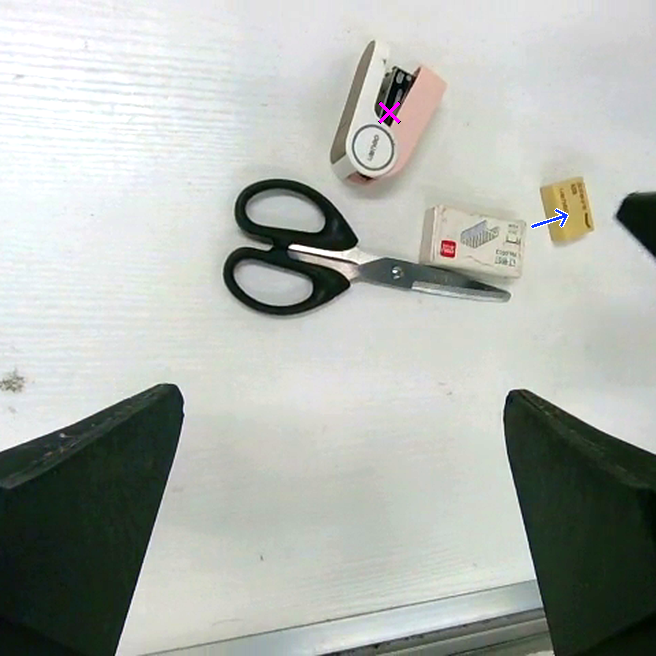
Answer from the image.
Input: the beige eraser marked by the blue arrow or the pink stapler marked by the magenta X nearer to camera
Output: the pink stapler
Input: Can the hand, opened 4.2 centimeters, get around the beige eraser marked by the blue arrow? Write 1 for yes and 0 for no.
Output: 1
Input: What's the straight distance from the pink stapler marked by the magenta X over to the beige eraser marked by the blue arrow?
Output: approximately 11.7 centimeters
